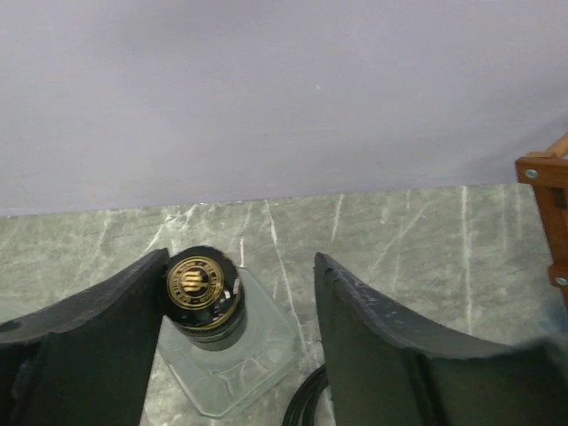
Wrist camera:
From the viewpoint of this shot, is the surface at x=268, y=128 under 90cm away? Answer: yep
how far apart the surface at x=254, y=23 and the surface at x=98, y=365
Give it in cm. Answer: ~26.3cm
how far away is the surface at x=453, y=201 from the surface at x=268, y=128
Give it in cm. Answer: ~24.6cm
